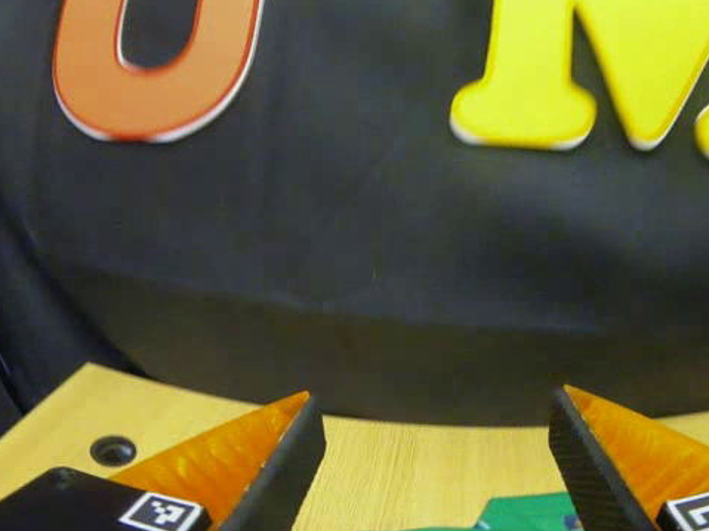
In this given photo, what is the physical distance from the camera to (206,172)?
0.975 ft

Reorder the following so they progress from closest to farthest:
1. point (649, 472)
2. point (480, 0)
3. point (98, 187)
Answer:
point (649, 472) < point (480, 0) < point (98, 187)

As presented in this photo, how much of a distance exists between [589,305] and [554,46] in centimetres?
18.9

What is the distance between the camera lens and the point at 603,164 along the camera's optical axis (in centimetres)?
23.9

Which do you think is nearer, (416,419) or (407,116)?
(407,116)

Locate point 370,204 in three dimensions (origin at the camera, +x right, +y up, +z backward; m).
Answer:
(0.009, 0.041, -0.280)

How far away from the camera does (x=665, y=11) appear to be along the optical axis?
7.51 inches

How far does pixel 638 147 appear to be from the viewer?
230 mm

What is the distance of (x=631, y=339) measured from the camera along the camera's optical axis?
0.961 ft

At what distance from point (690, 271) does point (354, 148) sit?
237 mm

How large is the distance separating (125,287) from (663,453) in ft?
1.24

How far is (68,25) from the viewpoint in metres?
0.28

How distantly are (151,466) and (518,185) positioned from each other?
0.24 meters

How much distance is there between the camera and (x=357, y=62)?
24.7 cm

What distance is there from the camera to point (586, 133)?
0.23 meters

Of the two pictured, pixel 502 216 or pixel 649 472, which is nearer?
pixel 649 472

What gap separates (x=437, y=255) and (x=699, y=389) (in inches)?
10.54

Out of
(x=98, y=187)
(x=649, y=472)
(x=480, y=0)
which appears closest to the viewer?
(x=649, y=472)

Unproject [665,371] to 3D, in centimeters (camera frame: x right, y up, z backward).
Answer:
(23.5, -10.5, -30.5)

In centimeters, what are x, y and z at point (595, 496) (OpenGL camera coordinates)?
(6.3, -7.9, -10.9)

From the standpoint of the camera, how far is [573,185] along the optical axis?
0.25 metres

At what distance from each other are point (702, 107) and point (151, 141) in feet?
1.18
